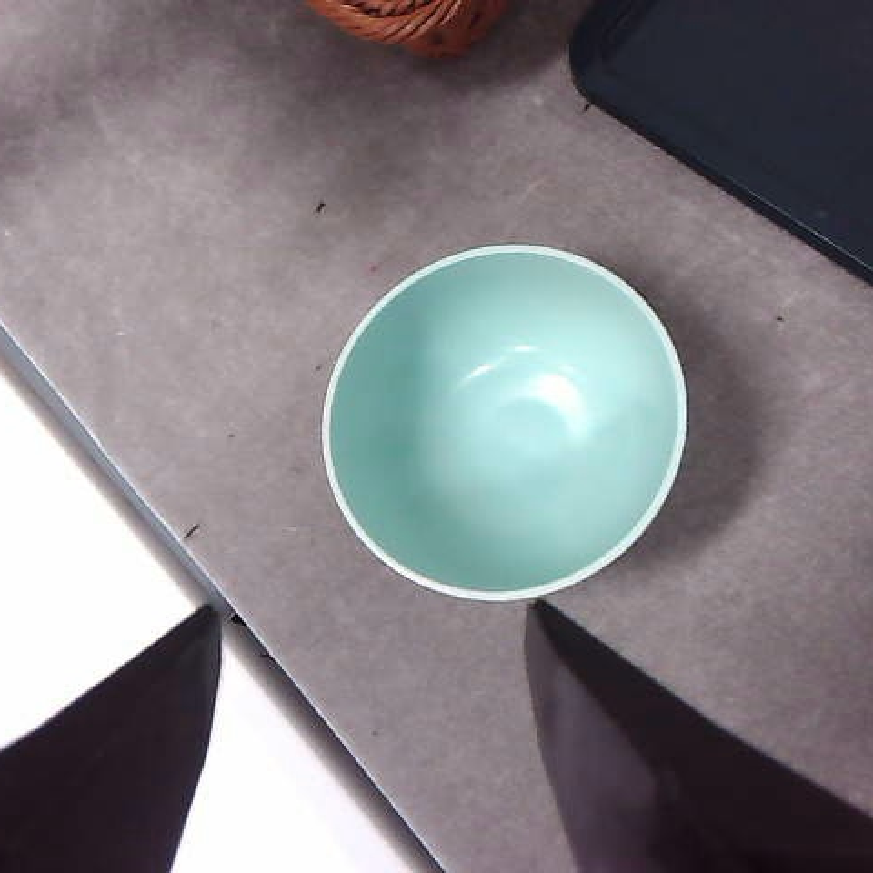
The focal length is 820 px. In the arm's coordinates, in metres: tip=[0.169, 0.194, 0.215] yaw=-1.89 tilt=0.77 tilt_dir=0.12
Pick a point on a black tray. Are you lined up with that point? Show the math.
Black tray: pixel (801, 100)
Spot straight below the gripper: (570, 670)
Offset right in the picture ~ 0.100 m
Offset up in the picture ~ 0.207 m
Picture right, in the arm's axes = (cos(yaw), sin(yaw)) = (cos(-1.89), sin(-1.89)) = (-0.314, -0.949)
Picture up, in the arm's axes = (-sin(yaw), cos(yaw)) = (0.949, -0.314)
Move = offset right * picture right + offset up * picture up = 0.100 * (-0.314, -0.949) + 0.207 * (0.949, -0.314) = (0.165, -0.160) m
New position = tip + move = (0.169, 0.194) + (0.165, -0.160) = (0.334, 0.034) m
Distance to move = sqrt(0.165**2 + (-0.160)**2) = 0.230 m
Lined up (within 0.02 m)? 0.230 >= 0.02, so no
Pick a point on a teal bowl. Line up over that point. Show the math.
Teal bowl: pixel (506, 410)
Spot straight below the gripper: (570, 670)
Offset right in the picture ~ -0.017 m
Offset up in the picture ~ 0.097 m
Picture right, in the arm's axes = (cos(yaw), sin(yaw)) = (cos(-1.89), sin(-1.89)) = (-0.314, -0.949)
Picture up, in the arm's axes = (-sin(yaw), cos(yaw)) = (0.949, -0.314)
Move = offset right * picture right + offset up * picture up = -0.017 * (-0.314, -0.949) + 0.097 * (0.949, -0.314) = (0.097, -0.014) m
New position = tip + move = (0.169, 0.194) + (0.097, -0.014) = (0.266, 0.180) m
Distance to move = sqrt(0.097**2 + (-0.014)**2) = 0.098 m
Already lined up (within 0.02 m)? 0.098 >= 0.02, so no
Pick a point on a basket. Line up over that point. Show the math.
Basket: pixel (437, 28)
Spot straight below the gripper: (570, 670)
Offset right in the picture ~ -0.026 m
Offset up in the picture ~ 0.234 m
Picture right, in the arm's axes = (cos(yaw), sin(yaw)) = (cos(-1.89), sin(-1.89)) = (-0.314, -0.949)
Picture up, in the arm's axes = (-sin(yaw), cos(yaw)) = (0.949, -0.314)
Move = offset right * picture right + offset up * picture up = -0.026 * (-0.314, -0.949) + 0.234 * (0.949, -0.314) = (0.230, -0.049) m
New position = tip + move = (0.169, 0.194) + (0.230, -0.049) = (0.399, 0.145) m
Distance to move = sqrt(0.230**2 + (-0.049)**2) = 0.235 m
Already lined up (within 0.02 m)? 0.235 >= 0.02, so no
